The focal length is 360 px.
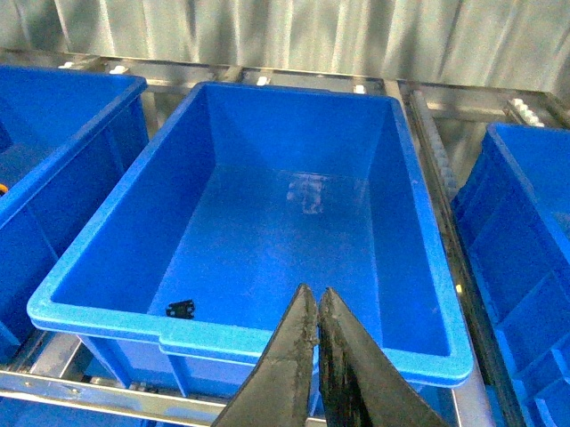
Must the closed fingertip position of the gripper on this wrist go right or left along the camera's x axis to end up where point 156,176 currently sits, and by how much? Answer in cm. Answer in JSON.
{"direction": "left", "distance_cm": 18.1}

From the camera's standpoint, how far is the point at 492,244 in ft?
1.654

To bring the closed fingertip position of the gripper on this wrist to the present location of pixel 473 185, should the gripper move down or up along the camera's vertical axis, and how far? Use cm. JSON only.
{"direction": "up", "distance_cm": 7.9}

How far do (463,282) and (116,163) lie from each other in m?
0.558

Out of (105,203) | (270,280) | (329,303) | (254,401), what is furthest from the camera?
(270,280)

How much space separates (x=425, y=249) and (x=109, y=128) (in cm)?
48.7

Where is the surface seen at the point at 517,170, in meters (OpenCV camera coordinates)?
(0.318, -0.067, 0.480)

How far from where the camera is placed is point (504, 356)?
16.36 inches

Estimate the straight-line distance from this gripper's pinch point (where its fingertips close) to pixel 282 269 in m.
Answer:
0.446

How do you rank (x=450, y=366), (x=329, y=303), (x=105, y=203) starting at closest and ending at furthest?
(x=329, y=303) < (x=450, y=366) < (x=105, y=203)

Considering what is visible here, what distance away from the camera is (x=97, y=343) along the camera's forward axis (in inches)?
12.01

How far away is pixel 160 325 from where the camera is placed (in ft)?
0.881

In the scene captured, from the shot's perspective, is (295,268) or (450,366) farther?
(295,268)

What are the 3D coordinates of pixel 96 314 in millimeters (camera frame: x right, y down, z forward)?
(-147, 74, 276)

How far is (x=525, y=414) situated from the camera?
375 mm

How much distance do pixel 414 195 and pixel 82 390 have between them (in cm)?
42.9

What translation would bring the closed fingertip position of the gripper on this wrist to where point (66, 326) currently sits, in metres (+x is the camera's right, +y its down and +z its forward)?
(-0.177, 0.061, 0.170)

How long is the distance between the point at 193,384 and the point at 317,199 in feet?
1.354

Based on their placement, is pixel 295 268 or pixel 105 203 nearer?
pixel 105 203

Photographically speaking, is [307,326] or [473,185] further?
[473,185]

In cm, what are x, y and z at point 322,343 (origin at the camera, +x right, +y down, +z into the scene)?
(0.9, 2.9, 8.3)

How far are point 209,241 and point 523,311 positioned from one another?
1.446 ft

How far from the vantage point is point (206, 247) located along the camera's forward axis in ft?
1.865

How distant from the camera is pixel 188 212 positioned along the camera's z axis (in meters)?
0.609

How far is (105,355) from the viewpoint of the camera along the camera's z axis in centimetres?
32.2

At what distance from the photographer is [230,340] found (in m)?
0.257

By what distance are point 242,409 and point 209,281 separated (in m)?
0.472
